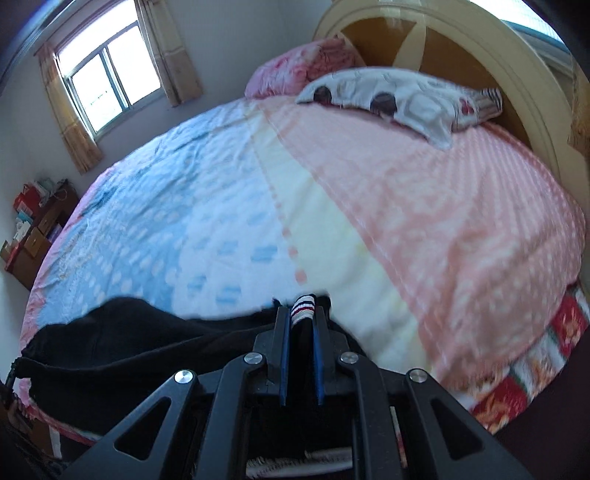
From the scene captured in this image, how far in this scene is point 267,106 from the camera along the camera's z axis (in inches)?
30.27

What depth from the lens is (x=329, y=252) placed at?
0.205 metres

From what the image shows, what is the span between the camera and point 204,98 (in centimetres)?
166.5

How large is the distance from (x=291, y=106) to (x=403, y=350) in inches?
31.70

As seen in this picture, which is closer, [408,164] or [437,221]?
[437,221]

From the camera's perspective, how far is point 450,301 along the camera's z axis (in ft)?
0.432

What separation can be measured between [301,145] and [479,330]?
466 millimetres

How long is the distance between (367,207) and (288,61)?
1030mm

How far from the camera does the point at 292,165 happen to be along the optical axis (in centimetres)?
39.1

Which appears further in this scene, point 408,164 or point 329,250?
point 408,164

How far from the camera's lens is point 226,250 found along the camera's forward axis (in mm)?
262

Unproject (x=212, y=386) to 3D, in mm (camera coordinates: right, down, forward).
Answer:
(-28, 44, 63)

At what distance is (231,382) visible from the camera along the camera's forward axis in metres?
0.061

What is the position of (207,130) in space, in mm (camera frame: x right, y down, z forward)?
(-360, -498, 770)

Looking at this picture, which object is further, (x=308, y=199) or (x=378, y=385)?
(x=308, y=199)

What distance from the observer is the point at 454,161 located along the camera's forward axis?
268mm

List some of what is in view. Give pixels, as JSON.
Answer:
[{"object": "striped waistband", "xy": [302, 307]}]

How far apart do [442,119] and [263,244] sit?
16.60 inches
